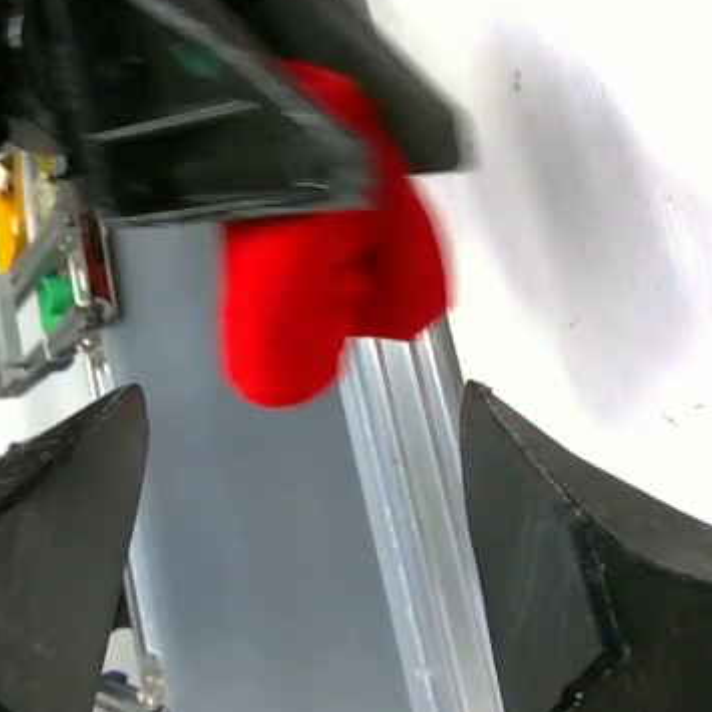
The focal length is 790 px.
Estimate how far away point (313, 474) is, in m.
0.53
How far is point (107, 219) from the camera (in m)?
0.20
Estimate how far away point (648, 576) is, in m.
0.06
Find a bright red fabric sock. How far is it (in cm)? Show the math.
Position in the image: (315, 281)
Edge pixels: (225, 235), (436, 235)
Size in pixels = 436 - 225 = 211 px
Physical size ~ 5.2 cm
Distance from the camera = focal length * physical size / size in pixels = 790 * 5.2 / 211 = 19.5 cm
